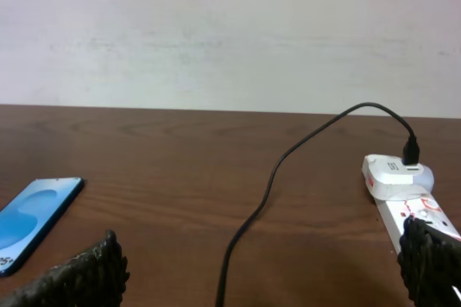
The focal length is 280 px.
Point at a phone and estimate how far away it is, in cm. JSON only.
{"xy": [13, 233], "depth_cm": 31.1}
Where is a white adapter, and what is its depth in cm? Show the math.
Location: (399, 184)
Endpoints: (381, 214), (430, 192)
Size in the image = sqrt((430 - 381)^2 + (214 - 192)^2) = 54 px
True size: about 5.9 cm
Depth = focal length * true size / size in the image = 280 * 5.9 / 54 = 30.6 cm
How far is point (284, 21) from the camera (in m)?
0.523
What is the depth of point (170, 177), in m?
0.416
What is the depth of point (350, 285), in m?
0.263
